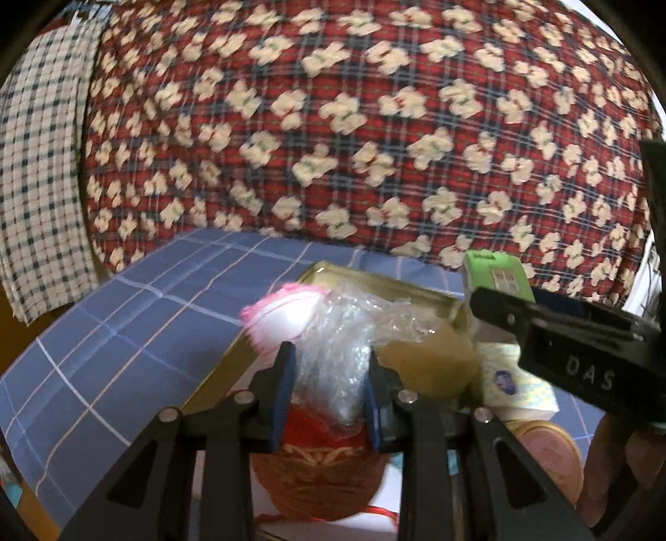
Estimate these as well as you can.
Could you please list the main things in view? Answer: Patterned fabrics, a gold tray, clear plastic, small boxes, a black gripper
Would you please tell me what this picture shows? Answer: A black gripper is held over a gold-coloured tray of assorted items, including crumpled clear plastic, on a blue checked cloth.
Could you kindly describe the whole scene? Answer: A gold-coloured tray holding a mix of items, including crumpled clear plastic and a pink-edged white item, sits on a blue checked cloth. Behind it is a red plaid fabric with cream flowers, with a black and white checked cloth to the left. Black gripper parts reach in from the bottom and right, and part of a hand is visible at the lower right.
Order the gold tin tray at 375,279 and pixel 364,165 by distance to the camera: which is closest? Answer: the gold tin tray at 375,279
